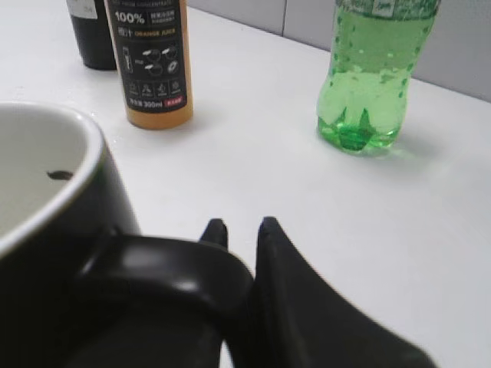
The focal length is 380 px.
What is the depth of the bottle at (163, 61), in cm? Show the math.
Actual span ≈ 4.9 cm
Endpoints: (118, 65), (189, 60)
Span in pixels = √((189 - 118)² + (65 - 60)²) = 71 px
Distance = focal length × actual span / span in pixels = 380 × 4.9 / 71 = 26.2 cm
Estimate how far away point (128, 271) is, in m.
0.070
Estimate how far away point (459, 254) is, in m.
0.193
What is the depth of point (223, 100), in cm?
32.8
